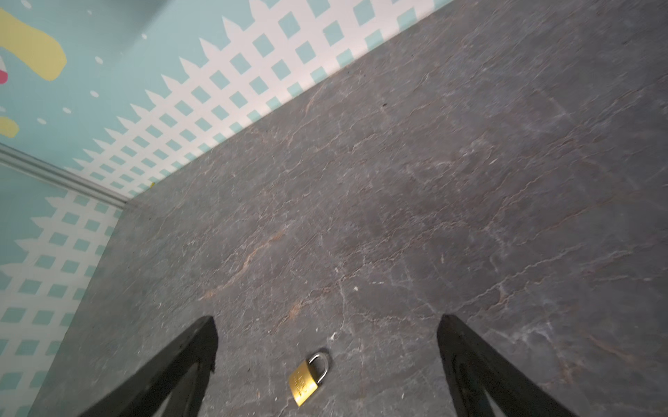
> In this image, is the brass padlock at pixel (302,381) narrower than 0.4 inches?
No.
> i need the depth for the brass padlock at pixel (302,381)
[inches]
8.4
